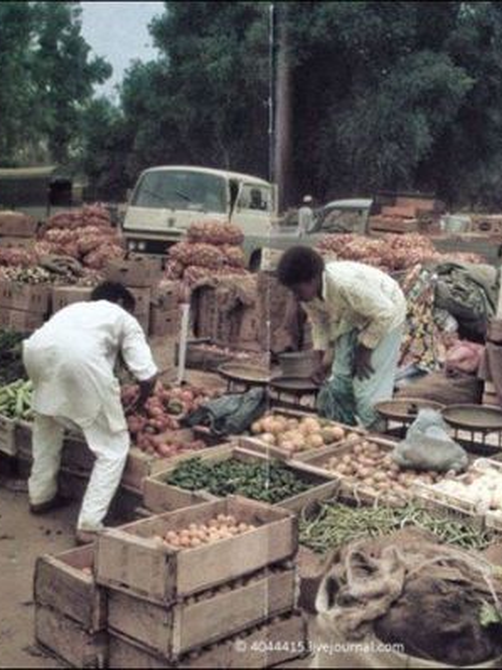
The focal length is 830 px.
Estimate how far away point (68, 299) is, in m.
7.586
